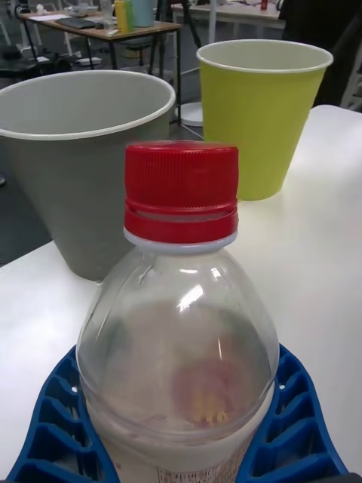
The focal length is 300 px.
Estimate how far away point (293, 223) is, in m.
0.516
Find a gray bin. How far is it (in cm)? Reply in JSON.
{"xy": [68, 146], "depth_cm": 25.8}
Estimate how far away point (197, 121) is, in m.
2.416
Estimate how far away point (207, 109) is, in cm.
48.7
